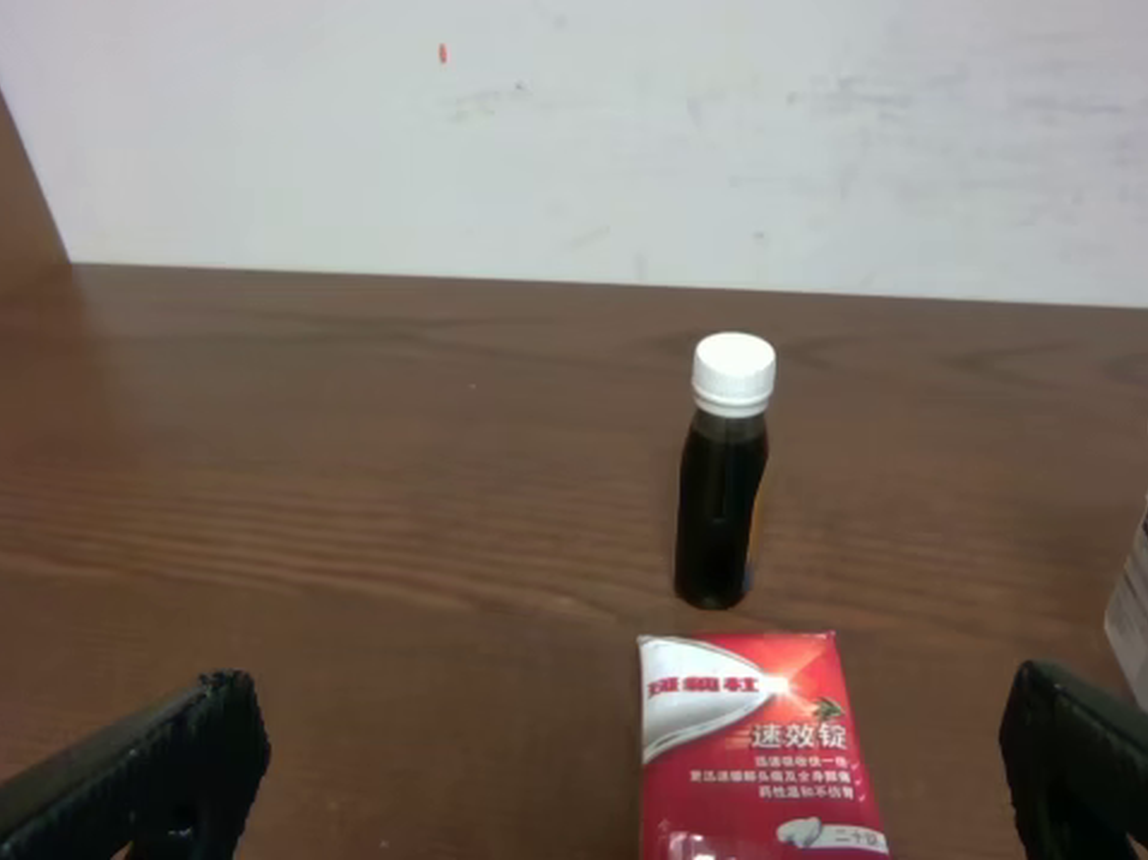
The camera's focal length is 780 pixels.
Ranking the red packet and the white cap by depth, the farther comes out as the white cap.
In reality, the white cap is 3 centimeters wide.
